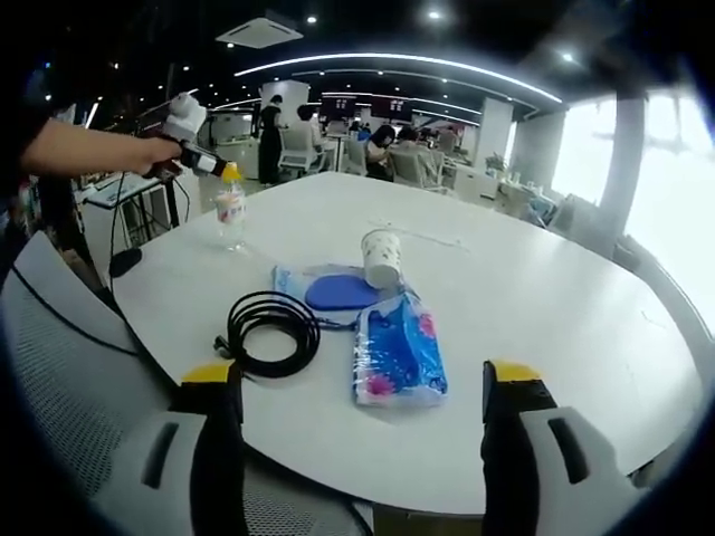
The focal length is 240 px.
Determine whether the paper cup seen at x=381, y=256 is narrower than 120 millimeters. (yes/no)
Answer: Yes.
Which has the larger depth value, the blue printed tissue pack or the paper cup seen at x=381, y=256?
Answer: paper cup
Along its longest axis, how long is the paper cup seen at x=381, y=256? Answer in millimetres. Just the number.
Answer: 96
